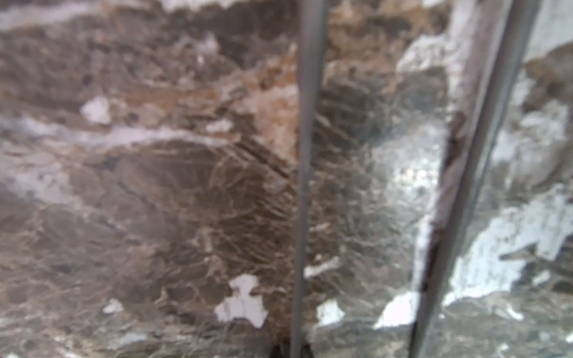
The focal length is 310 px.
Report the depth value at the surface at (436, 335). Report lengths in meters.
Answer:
I'd say 0.087 meters.
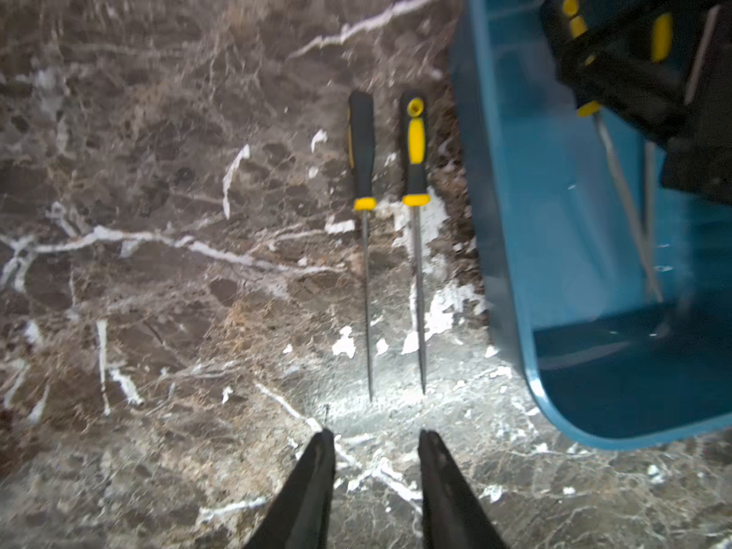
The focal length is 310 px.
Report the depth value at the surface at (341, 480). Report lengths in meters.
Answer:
I'd say 0.205 meters.
